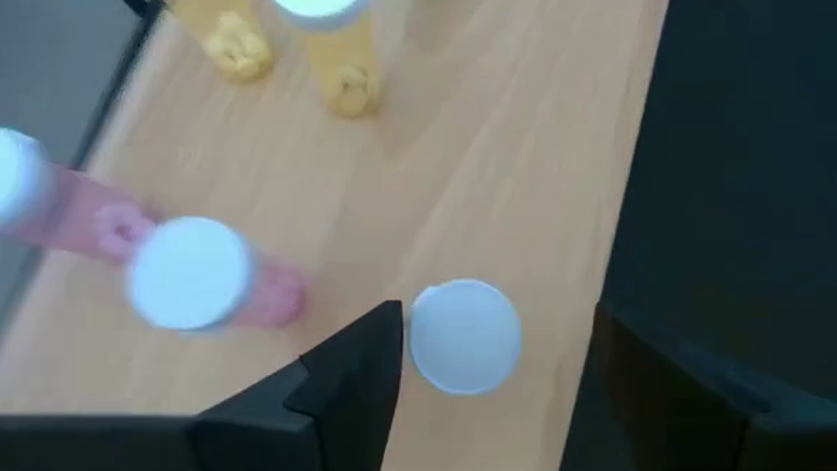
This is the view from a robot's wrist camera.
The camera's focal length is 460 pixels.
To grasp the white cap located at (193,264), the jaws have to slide left.
